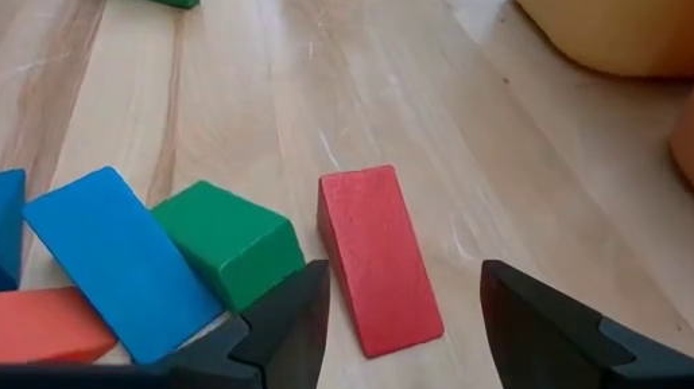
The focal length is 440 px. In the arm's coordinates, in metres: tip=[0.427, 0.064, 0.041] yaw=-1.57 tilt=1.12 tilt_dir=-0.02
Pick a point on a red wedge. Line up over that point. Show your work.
Red wedge: pixel (379, 259)
Spot straight below the gripper: (391, 354)
Error right in the image: about -0.004 m
Error up in the image: about 0.028 m
Image right, in the arm's axes = (cos(yaw), sin(yaw)) = (cos(-1.57), sin(-1.57)) = (0.001, -1.000)
Image up, in the arm's axes = (-sin(yaw), cos(yaw)) = (1.000, 0.001)
Move = error right * image right + error up * image up = -0.004 * (0.001, -1.000) + 0.028 * (1.000, 0.001) = (0.028, 0.004) m
Goal = tip + move = (0.427, 0.064) + (0.028, 0.004) = (0.455, 0.068) m
Distance to move = sqrt(0.028^2 + 0.004^2) = 0.028 m
Lined up before the move (within 0.02 m)? 0.028 >= 0.02, so no
